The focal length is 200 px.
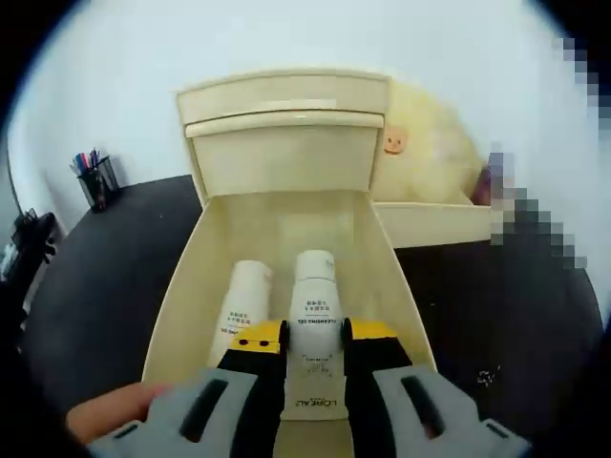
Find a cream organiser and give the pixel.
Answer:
(284, 114)

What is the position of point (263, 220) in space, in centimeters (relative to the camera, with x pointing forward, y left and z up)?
(15.9, 3.6, 0.7)

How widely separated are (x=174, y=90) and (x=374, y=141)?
1.134 ft

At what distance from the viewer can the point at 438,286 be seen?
0.487 feet

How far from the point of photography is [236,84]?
3.56 inches

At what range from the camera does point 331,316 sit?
10.2cm

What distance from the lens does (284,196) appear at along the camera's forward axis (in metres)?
0.14

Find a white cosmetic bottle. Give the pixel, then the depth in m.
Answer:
(314, 315), 0.101 m

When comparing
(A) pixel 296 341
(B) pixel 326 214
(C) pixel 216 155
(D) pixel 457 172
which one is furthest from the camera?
(D) pixel 457 172

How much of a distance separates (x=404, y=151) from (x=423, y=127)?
4.6cm

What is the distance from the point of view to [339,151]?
0.12 metres

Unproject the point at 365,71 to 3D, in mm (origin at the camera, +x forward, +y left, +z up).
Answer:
(233, -86, 245)

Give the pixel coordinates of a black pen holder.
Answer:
[95,180]

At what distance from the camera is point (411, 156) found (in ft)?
0.73

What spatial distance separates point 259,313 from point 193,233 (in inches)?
2.61

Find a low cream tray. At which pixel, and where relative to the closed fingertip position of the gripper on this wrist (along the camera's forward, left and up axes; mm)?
(434, 222), offset (42, -122, 56)

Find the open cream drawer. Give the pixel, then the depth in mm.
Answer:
[176, 296], 88 mm

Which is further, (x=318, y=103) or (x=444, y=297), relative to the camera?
(x=444, y=297)

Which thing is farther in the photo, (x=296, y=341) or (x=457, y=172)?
(x=457, y=172)

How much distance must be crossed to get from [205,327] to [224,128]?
125 millimetres

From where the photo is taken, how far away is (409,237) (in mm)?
177

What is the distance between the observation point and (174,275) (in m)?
0.09
